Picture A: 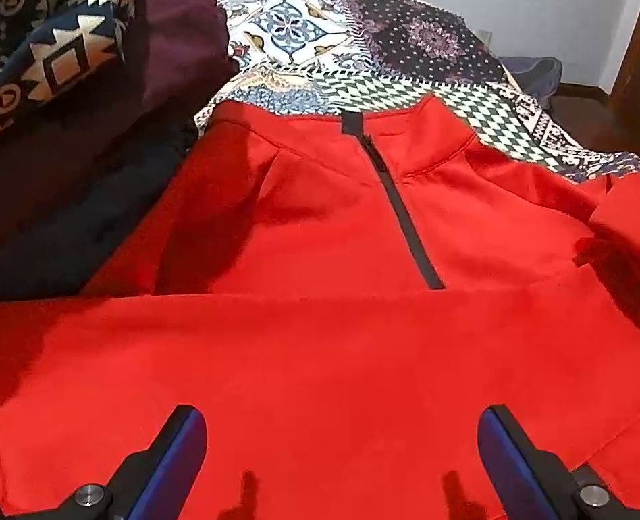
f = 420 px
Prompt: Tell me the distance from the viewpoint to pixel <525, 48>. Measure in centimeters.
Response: Roughly 146.7cm from the viewpoint.

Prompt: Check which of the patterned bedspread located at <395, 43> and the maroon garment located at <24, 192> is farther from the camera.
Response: That's the patterned bedspread.

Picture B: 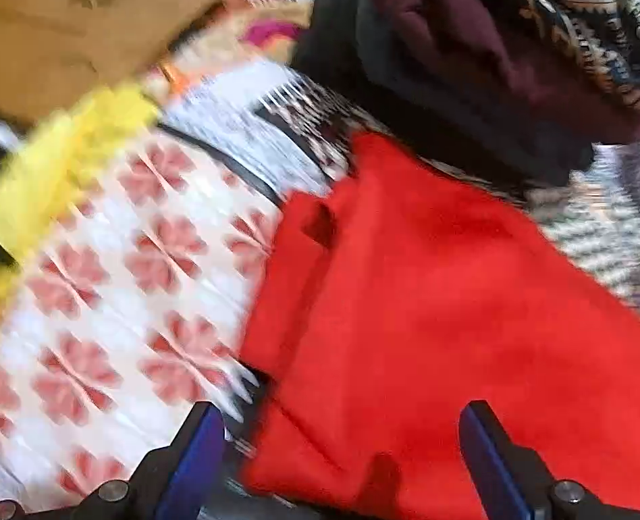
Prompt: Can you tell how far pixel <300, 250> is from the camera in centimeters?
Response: Somewhere near 21.0cm.

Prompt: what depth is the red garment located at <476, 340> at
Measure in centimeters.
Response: I'd estimate 20.6cm.

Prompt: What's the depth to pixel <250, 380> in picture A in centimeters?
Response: The depth is 18.8cm.

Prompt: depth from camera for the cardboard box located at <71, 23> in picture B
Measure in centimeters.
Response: 40.1cm, roughly.

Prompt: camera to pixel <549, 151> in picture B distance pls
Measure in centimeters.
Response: 30.1cm, roughly.

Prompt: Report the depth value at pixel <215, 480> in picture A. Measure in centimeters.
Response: The camera is 15.2cm from pixel <215, 480> in picture A.

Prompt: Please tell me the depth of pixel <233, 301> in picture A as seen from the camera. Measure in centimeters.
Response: Maybe 21.5cm.

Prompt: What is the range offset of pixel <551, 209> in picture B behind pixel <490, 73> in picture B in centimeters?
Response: Estimated 14.9cm.

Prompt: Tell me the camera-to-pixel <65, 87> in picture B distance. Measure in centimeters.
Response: About 35.4cm.

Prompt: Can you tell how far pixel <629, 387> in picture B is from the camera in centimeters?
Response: That's 22.0cm.

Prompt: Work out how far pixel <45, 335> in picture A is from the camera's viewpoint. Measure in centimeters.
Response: Looks like 18.3cm.

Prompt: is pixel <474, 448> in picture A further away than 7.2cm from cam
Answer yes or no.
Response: Yes.

